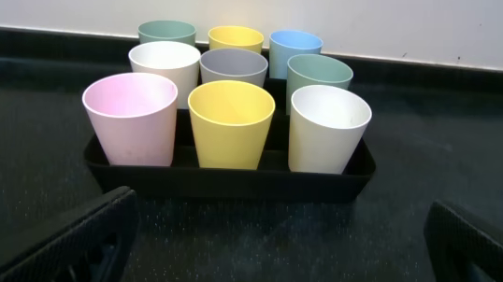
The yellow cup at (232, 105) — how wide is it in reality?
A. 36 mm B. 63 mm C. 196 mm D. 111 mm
B.
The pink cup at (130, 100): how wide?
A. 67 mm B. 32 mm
A.
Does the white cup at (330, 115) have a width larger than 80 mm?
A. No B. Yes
A.
